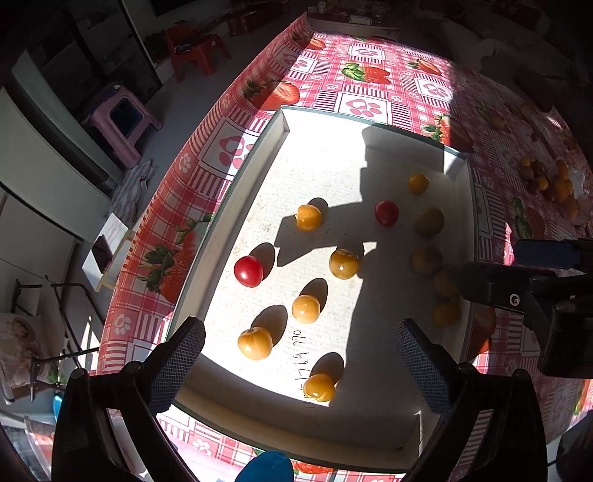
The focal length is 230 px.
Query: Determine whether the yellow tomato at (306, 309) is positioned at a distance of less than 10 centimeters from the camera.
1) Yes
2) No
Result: 2
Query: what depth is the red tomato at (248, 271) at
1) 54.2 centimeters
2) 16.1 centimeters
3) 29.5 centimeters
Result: 2
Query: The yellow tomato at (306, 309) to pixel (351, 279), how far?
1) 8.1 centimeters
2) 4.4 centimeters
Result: 2
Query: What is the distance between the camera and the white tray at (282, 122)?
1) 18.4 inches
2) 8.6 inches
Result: 2
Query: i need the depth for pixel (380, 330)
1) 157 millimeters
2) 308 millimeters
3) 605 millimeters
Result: 1
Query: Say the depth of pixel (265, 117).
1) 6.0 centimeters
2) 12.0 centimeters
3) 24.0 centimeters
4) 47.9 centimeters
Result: 3
